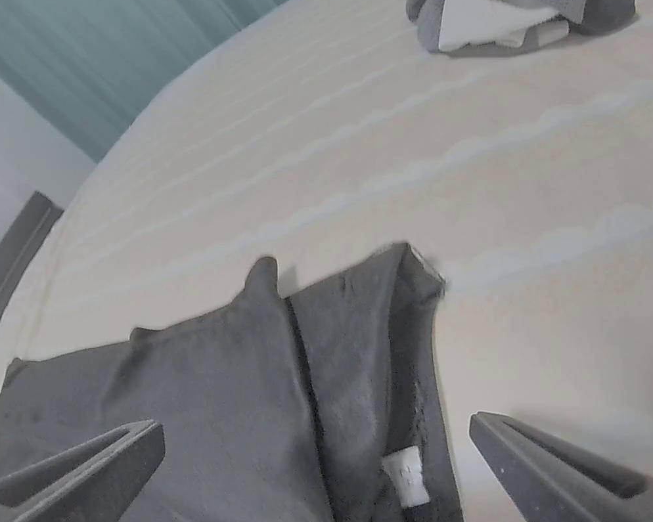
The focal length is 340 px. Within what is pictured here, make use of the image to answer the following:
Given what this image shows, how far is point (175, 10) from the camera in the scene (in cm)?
124.4

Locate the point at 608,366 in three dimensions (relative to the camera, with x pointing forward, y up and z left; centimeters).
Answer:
(9.7, -3.7, -9.9)

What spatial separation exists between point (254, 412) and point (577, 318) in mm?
144

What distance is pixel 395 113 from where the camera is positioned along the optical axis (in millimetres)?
240

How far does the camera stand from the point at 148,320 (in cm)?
26.4

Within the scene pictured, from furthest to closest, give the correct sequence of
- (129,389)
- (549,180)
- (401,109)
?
1. (401,109)
2. (129,389)
3. (549,180)

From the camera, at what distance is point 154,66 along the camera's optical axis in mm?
1505

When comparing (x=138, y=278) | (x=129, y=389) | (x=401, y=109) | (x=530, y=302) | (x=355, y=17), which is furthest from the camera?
(x=355, y=17)

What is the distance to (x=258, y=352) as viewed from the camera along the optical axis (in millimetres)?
171

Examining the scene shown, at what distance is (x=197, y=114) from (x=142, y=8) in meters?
1.273

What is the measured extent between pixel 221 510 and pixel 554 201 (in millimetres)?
201

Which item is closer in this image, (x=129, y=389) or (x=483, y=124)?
(x=483, y=124)

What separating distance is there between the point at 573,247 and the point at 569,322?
0.033 meters

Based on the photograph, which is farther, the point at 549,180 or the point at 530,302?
the point at 549,180

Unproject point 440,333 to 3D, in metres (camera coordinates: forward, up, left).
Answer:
(0.139, -0.031, -0.048)

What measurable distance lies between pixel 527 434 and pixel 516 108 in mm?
184

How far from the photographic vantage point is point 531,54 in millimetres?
199

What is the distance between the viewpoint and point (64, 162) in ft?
6.470

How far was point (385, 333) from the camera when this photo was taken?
0.434 ft

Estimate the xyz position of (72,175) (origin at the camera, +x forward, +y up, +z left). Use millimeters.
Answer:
(2020, 609, 1818)

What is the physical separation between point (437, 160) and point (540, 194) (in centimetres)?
6.5

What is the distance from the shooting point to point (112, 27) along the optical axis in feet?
4.307
